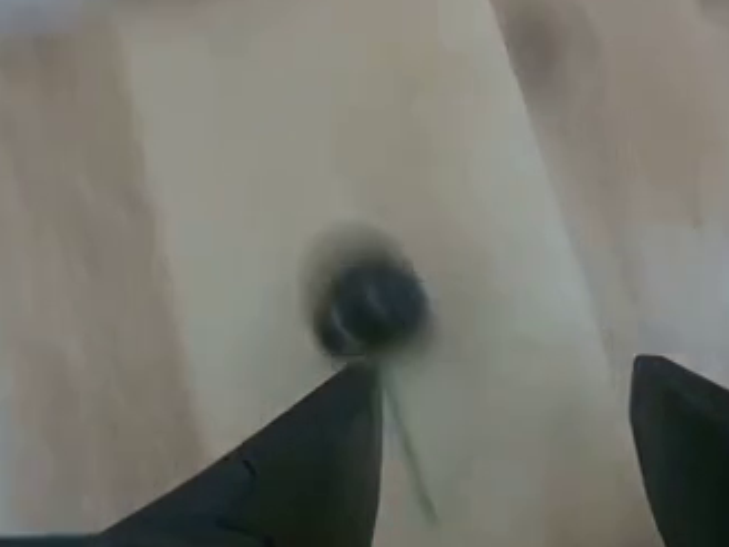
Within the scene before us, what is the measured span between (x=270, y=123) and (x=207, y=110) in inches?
0.63

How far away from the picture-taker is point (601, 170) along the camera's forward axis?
5.95 inches

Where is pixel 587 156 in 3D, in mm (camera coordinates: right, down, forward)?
(49, -25, 152)

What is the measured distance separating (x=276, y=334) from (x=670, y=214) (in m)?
0.089

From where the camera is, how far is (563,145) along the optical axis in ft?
0.505

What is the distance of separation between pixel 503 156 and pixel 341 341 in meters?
0.055

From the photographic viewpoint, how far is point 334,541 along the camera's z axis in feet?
0.249

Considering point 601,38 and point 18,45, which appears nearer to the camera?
point 601,38

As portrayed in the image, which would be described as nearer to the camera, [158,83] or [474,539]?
[474,539]

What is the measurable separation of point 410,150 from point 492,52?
3.0cm

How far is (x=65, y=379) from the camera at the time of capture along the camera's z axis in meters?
0.170

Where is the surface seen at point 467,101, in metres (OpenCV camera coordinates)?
(0.024, -0.039, 0.160)

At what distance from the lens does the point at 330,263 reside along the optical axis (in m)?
0.161

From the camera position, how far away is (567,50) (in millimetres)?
157

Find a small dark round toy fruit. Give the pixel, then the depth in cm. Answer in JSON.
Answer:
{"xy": [372, 307], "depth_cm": 13.7}

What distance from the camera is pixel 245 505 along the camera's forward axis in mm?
64

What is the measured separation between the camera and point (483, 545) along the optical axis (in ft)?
0.471

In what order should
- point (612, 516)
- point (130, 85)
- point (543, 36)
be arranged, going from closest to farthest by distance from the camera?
point (612, 516)
point (543, 36)
point (130, 85)
